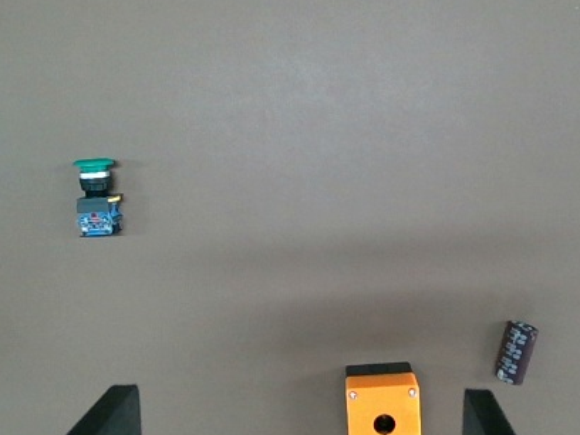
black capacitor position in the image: column 518, row 353
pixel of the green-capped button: column 97, row 198
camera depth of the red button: red button not visible
